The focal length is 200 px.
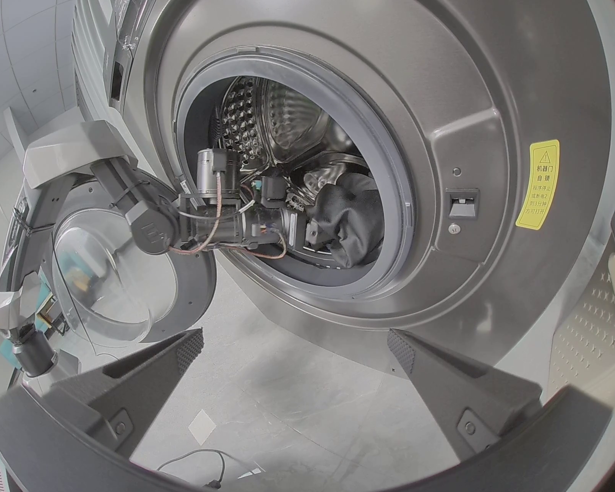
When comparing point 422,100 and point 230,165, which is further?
point 230,165

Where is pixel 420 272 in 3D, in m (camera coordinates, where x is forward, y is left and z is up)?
(0.172, -0.105, -0.025)

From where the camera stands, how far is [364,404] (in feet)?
1.298

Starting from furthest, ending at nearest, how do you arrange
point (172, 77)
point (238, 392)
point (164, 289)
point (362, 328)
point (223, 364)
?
1. point (223, 364)
2. point (238, 392)
3. point (164, 289)
4. point (362, 328)
5. point (172, 77)

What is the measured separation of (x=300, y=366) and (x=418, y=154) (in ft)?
1.935

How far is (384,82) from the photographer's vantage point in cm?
8.7

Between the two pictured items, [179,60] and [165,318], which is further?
[165,318]

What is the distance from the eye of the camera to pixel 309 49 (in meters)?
0.089

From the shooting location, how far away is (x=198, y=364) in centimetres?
62.5

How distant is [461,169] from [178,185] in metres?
0.413

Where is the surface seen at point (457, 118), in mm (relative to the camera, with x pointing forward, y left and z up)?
(80, -83, 66)

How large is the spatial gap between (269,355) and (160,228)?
0.553 m

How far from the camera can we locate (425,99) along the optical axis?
8.3cm

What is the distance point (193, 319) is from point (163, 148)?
0.385 meters

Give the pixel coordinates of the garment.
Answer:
[348,216]

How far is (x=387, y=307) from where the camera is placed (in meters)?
0.239

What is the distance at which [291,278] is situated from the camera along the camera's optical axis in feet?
1.115

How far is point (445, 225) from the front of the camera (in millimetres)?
128
